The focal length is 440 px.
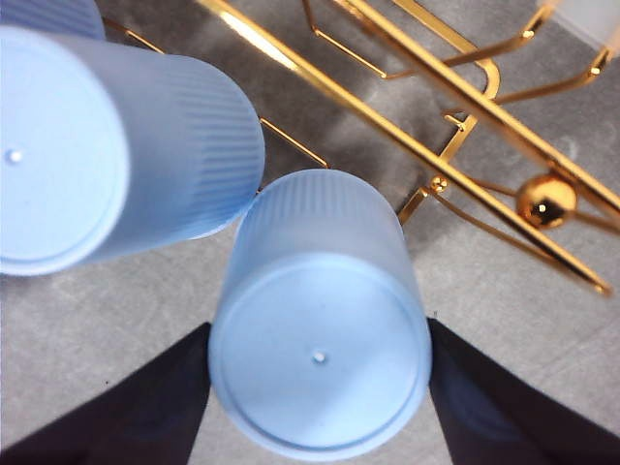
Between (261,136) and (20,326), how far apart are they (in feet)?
0.68

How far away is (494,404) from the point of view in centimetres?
8.0

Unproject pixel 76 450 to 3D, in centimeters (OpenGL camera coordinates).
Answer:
(-3.7, -3.4, -6.7)

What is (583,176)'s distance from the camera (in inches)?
6.14

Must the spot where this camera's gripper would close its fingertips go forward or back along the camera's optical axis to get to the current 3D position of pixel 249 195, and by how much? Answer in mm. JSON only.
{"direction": "forward", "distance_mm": 66}

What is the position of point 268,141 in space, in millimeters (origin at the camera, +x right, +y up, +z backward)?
(-27, 50, -242)

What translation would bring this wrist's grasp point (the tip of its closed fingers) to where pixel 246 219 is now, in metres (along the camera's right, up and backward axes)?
(-0.025, 0.034, -0.026)

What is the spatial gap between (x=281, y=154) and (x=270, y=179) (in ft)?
0.05

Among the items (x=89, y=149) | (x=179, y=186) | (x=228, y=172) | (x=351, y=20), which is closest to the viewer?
(x=89, y=149)

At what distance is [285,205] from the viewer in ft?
0.42

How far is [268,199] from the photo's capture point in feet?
0.47

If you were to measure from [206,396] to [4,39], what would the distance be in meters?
0.09

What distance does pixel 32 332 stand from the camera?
0.27 meters

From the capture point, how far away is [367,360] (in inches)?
4.24

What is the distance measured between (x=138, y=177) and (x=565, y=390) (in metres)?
0.28

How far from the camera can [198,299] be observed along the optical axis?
0.27 meters

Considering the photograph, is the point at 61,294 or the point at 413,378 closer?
the point at 413,378

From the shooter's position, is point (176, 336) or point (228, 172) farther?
point (176, 336)

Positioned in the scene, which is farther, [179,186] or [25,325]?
[25,325]

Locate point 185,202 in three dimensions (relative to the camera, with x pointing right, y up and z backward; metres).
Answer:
(-0.039, 0.008, -0.129)

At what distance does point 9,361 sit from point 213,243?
0.519 feet

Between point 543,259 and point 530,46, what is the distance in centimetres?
10.9

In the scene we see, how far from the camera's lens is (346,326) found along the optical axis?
0.345 feet

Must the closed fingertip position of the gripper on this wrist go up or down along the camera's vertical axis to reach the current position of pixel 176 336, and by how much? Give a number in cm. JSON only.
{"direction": "down", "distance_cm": 3.6}

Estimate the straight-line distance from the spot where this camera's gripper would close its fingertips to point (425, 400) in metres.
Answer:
0.18

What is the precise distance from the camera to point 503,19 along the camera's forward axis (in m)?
0.22

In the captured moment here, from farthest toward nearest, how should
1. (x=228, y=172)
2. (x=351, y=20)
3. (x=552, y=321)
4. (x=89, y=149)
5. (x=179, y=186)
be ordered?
(x=552, y=321) > (x=351, y=20) > (x=228, y=172) > (x=179, y=186) > (x=89, y=149)
